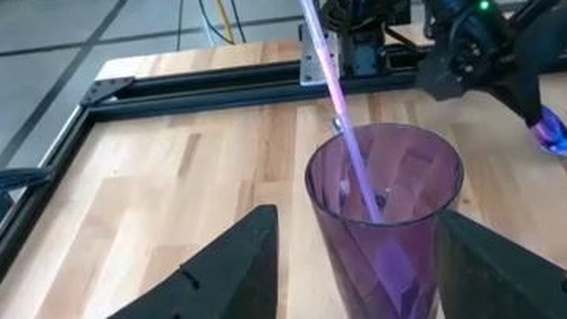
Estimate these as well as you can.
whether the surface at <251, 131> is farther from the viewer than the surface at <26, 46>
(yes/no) no
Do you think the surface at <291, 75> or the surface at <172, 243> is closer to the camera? the surface at <172, 243>
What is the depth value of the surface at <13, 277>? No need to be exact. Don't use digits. fifty centimetres
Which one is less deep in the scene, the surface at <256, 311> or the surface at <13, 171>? the surface at <256, 311>
